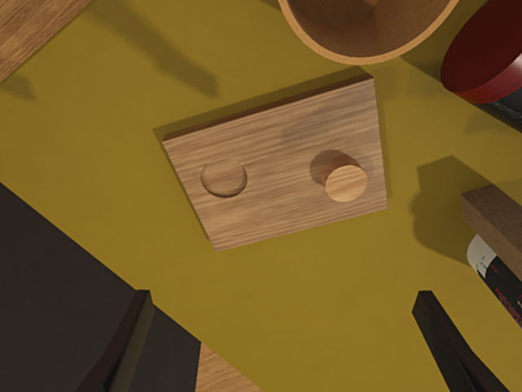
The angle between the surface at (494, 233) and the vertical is 0 degrees.
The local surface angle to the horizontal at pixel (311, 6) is 0 degrees.
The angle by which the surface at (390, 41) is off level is 85 degrees.
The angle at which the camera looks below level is 58 degrees.
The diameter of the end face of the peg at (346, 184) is 3 cm.
